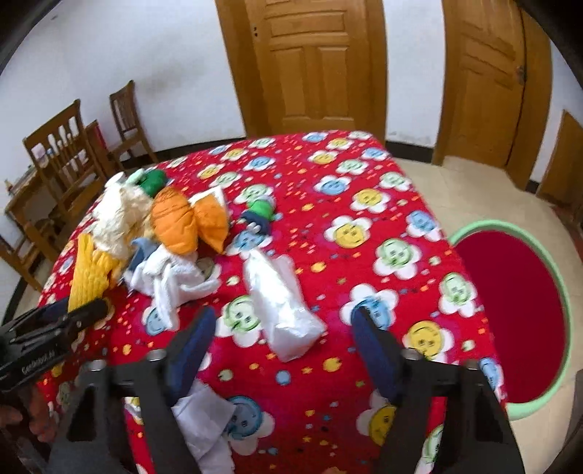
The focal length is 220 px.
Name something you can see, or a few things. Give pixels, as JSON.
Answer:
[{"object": "clear plastic bag", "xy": [281, 306]}, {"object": "tub", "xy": [506, 227]}]

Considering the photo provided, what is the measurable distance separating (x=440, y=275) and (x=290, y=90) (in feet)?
5.436

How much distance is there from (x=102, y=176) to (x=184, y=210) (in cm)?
140.3

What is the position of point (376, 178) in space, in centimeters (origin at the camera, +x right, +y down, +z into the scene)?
(10.3, -8.2, 23.5)

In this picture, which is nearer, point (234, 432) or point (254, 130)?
point (234, 432)

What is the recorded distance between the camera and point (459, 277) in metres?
0.139

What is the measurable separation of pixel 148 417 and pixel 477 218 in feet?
4.592

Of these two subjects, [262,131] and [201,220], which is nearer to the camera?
[201,220]

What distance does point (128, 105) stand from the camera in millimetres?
1296

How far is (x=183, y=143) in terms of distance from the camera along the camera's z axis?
1.656 m

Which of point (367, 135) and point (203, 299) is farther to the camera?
point (367, 135)

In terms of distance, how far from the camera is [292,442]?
9.1 cm

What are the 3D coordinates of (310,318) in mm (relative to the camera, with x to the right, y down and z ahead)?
(13, 36, 115)

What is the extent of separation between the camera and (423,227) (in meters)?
0.176

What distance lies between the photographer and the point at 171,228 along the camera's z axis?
140 mm

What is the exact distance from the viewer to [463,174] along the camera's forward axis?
114.6 cm

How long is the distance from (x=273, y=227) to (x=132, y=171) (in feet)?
7.968

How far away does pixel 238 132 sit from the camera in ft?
4.908
